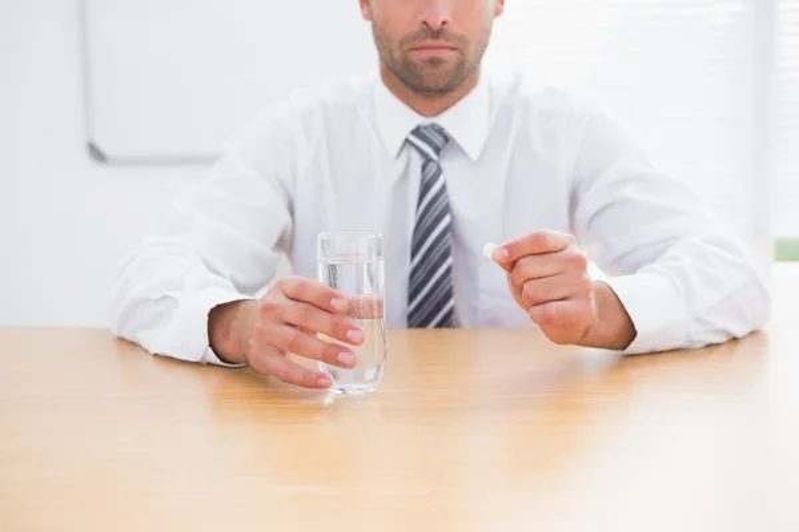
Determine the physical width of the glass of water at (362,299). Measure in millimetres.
roughly 63 millimetres
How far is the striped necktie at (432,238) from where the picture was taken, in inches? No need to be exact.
roughly 67 inches
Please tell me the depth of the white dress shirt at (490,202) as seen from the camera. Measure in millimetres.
roughly 1807 millimetres
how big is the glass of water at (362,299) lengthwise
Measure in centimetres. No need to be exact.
roughly 14 centimetres
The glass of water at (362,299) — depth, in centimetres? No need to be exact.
roughly 125 centimetres
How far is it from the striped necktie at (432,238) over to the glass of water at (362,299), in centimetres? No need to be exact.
roughly 46 centimetres
